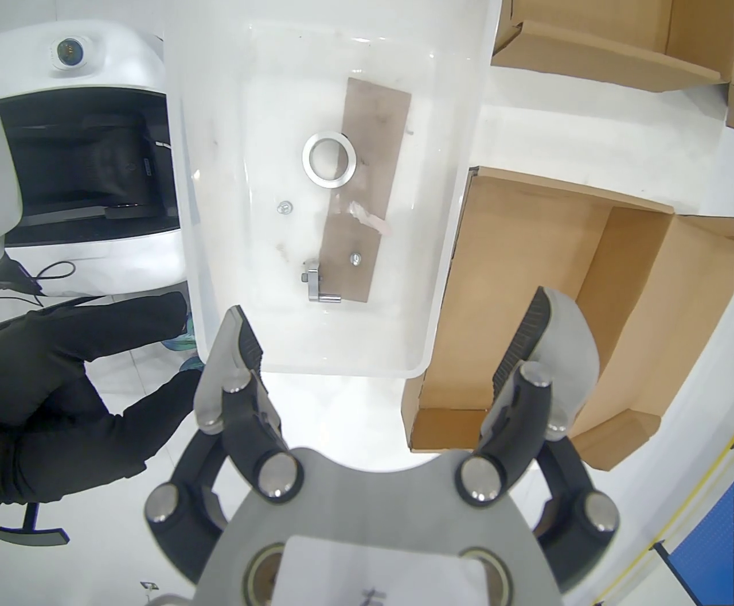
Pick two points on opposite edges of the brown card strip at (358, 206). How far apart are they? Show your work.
True span ≈ 21.0 cm
Edges: (342, 298), (380, 86)
Span in pixels = √((380 - 342)² + (298 - 86)²) = 215 px
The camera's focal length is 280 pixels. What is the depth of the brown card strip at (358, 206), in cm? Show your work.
Distance = focal length · true span / span in pixels = 280 · 21.0 / 215 = 27.3 cm
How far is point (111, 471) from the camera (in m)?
0.61
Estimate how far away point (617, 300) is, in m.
0.30
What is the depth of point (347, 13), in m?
0.21
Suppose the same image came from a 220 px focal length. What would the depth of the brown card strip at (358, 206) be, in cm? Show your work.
Distance = focal length · true span / span in pixels = 220 · 21.0 / 215 = 21.5 cm
